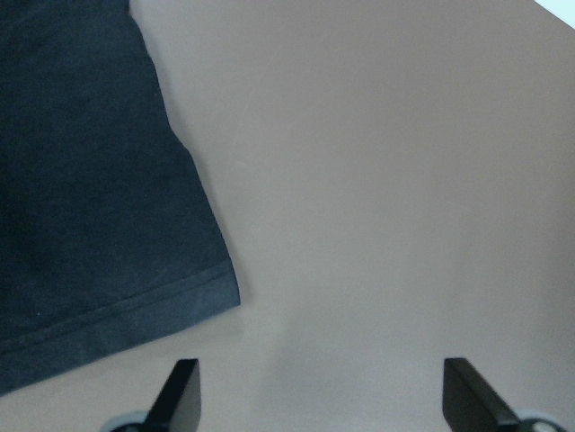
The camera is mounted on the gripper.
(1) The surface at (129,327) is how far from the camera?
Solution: About 23.3 cm.
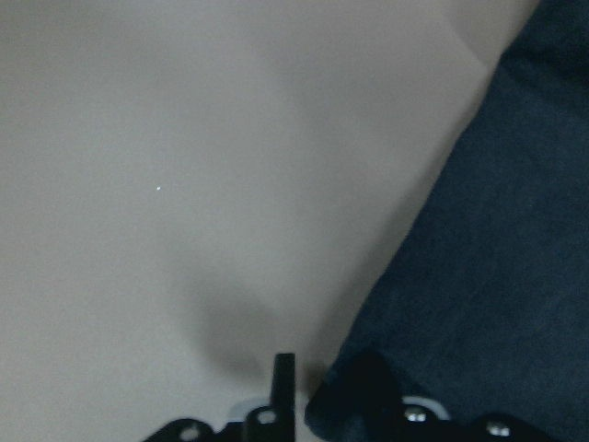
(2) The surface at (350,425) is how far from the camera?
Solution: About 16.9 cm.
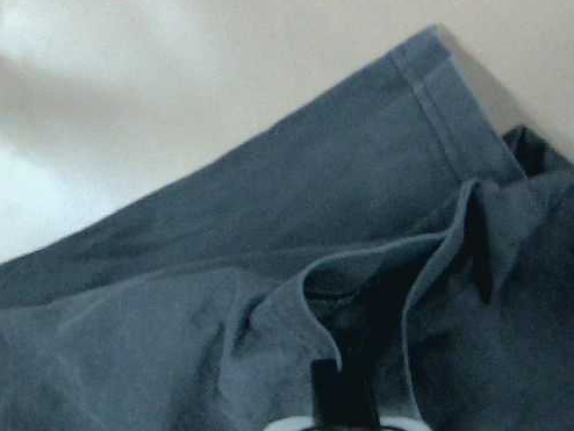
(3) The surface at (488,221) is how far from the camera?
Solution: About 20.6 cm.
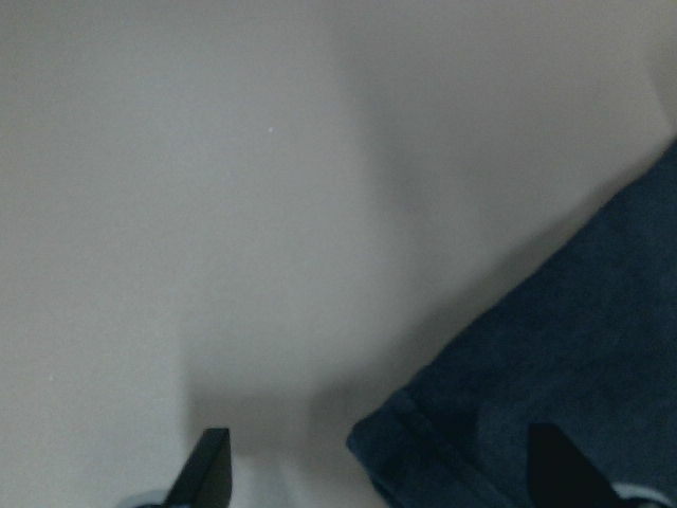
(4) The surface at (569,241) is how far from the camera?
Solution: About 18.7 cm.
